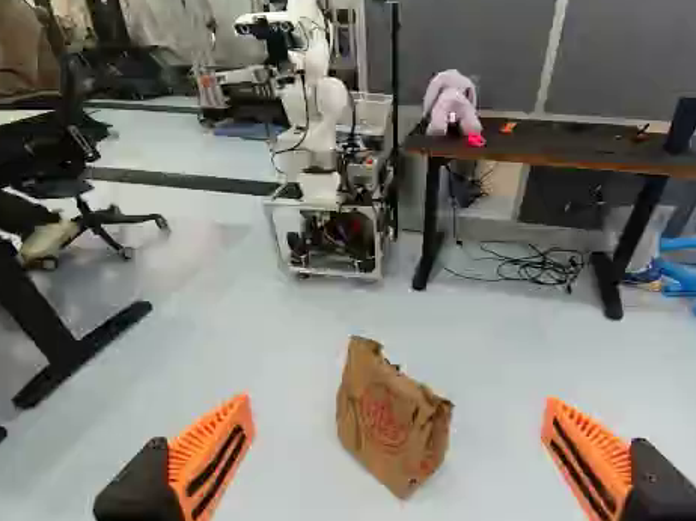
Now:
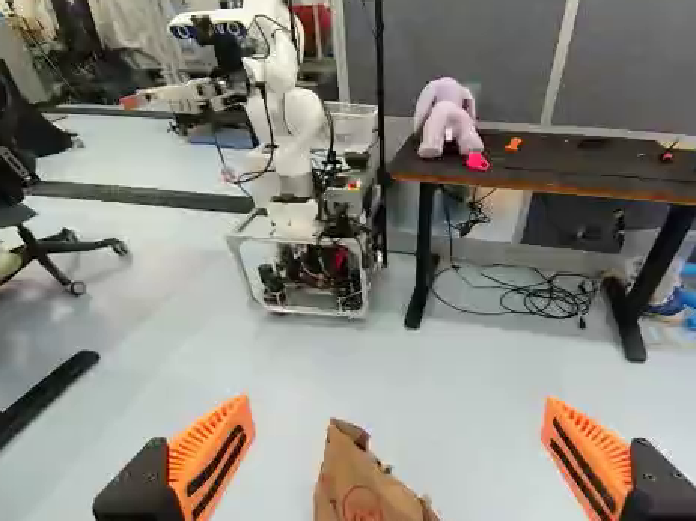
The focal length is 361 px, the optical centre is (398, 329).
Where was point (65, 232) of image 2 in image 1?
[112, 208]
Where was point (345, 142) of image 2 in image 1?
[364, 126]
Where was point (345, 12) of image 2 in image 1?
[366, 15]
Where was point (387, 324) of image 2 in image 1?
[398, 286]
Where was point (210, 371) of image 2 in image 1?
[245, 319]
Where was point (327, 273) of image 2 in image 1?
[346, 239]
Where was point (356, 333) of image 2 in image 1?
[370, 294]
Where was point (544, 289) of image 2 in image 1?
[537, 261]
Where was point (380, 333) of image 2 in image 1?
[391, 294]
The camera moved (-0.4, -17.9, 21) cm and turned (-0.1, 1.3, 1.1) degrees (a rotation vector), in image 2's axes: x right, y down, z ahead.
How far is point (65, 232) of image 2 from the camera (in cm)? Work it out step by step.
Same point in image 1: (112, 208)
Lens distortion: too large to triangulate
Depth by eye ~ 188.1 cm
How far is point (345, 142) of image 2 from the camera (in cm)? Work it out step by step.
Same point in image 1: (364, 126)
Lens distortion: small
Without the rotation = (364, 126) rotated by (0.1, -1.3, -1.1) degrees = (352, 125)
Disparity in y = 125 - 142 = -17 px
Pixels from centre = 125 - 329 = -204 px
Depth = (focal length * move down - pixels from centre * move ahead) / disparity = (361 * (-17.9) - (-204) * 21) / (-17) = (-6461.9 - (-4284)) / (-17) = -2177.9 / (-17) = 128.1 cm
